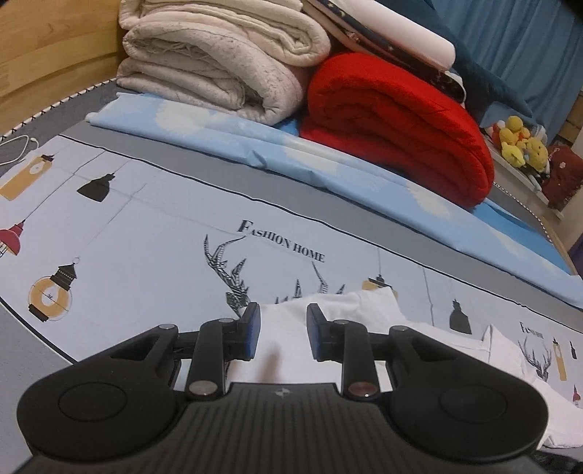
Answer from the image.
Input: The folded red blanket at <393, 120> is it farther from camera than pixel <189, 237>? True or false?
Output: True
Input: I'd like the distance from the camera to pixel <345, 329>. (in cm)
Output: 10.4 cm from the camera.
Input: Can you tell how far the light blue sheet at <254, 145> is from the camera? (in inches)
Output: About 19.6 in from the camera.
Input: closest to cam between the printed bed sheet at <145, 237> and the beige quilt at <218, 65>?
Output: That would be the printed bed sheet.
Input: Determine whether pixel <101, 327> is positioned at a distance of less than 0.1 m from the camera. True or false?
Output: False
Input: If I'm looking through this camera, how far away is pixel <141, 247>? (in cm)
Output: Roughly 30.1 cm.
